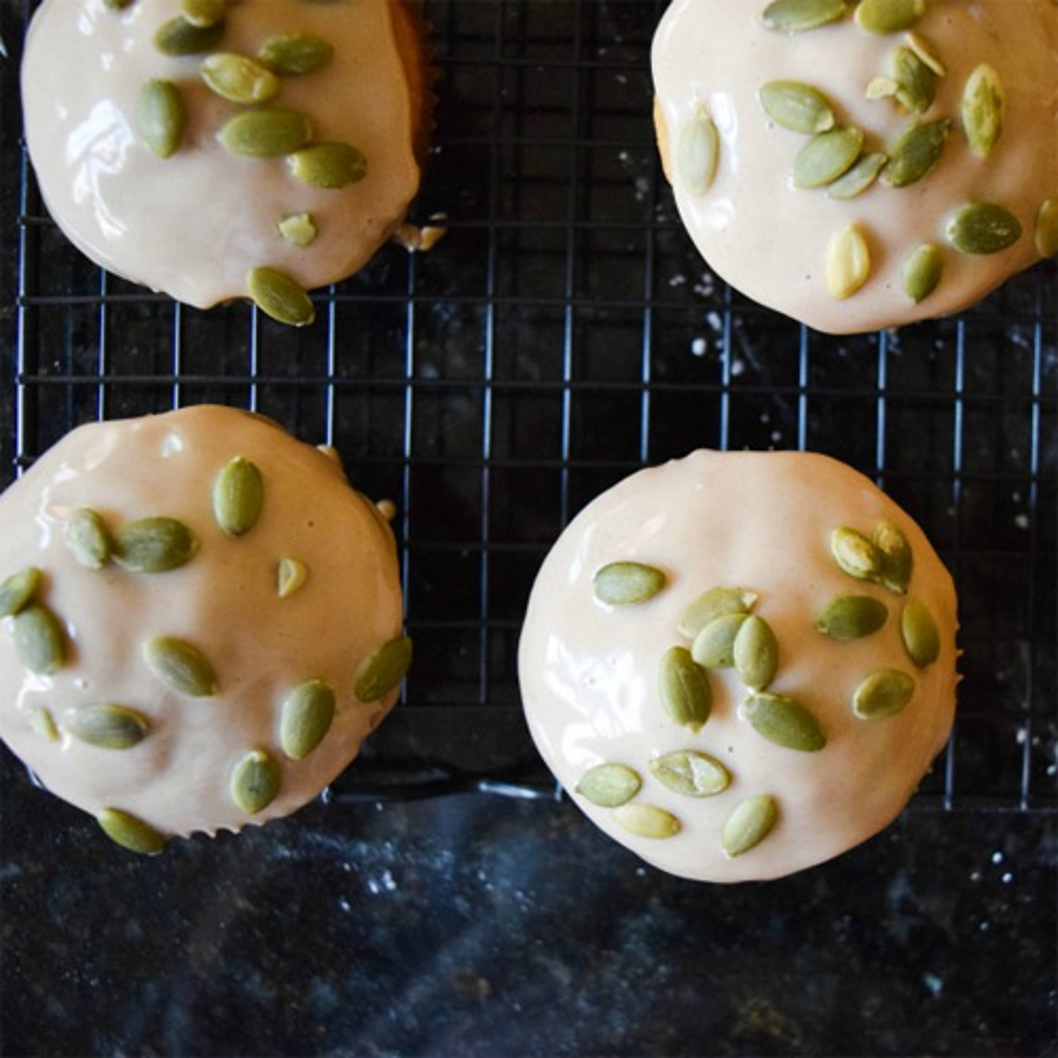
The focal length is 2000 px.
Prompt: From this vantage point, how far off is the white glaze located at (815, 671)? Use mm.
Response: ~301 millimetres

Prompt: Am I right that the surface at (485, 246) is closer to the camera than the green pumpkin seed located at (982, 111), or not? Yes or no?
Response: No

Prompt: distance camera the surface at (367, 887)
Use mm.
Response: ~359 millimetres

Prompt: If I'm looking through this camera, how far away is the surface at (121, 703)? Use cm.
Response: ~30.0 centimetres

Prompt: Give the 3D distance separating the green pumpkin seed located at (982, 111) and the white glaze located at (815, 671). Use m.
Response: ~0.088 metres

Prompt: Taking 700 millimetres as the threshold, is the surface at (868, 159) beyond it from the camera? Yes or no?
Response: No

